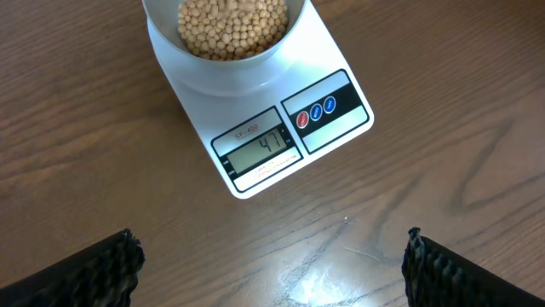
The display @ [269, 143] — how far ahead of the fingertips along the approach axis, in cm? about 16.0 centimeters
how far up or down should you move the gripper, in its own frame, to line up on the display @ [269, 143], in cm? 3.0 centimeters down
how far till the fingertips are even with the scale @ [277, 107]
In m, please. about 0.173 meters
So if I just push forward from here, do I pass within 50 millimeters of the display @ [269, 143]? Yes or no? yes
